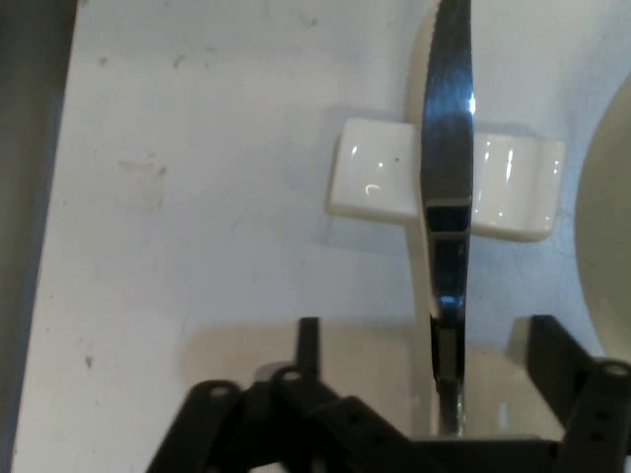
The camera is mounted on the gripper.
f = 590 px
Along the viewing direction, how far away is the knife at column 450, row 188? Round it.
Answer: 18 centimeters
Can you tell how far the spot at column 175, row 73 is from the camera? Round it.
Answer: 23 centimeters
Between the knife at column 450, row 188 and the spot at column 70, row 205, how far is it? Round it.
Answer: 15 centimeters
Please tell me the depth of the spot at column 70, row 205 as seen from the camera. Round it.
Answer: 23 centimeters
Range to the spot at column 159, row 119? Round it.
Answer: 23 centimeters
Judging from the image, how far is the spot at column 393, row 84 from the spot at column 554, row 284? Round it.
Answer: 9 centimeters
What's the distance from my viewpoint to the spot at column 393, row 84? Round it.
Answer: 22 centimeters
